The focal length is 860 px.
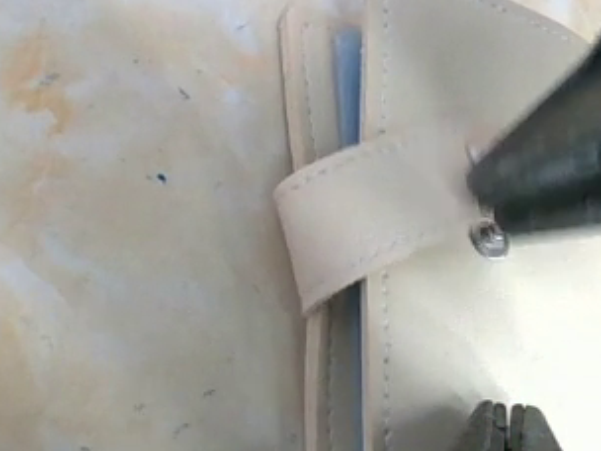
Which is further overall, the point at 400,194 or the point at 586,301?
the point at 586,301

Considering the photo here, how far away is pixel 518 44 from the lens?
185 millimetres

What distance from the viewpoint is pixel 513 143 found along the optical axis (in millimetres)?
138

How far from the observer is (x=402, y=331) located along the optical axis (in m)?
0.148

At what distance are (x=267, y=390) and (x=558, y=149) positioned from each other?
0.205ft

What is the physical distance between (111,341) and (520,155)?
0.224ft

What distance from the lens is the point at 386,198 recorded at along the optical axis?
0.151m

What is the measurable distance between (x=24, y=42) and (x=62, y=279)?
0.038 metres

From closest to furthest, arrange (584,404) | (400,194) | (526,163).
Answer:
1. (526,163)
2. (400,194)
3. (584,404)

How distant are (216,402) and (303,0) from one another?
0.083 meters

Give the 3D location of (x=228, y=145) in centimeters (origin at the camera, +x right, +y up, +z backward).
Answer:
(-1.2, 1.4, -15.9)

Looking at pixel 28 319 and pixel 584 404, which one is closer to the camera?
pixel 28 319

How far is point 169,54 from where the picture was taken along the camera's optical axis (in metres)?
0.159

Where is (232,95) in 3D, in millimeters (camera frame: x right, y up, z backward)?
(-11, 23, -163)

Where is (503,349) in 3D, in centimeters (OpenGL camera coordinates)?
(3.9, -2.4, -16.2)

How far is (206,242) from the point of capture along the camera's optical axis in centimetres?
15.0

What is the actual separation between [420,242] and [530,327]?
0.037 m

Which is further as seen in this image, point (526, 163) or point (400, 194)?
point (400, 194)

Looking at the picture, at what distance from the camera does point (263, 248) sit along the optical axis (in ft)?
0.510

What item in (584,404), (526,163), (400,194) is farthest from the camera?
(584,404)

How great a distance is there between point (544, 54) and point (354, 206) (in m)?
0.069

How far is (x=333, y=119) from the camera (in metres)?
0.171

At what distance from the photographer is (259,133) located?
16.3 cm
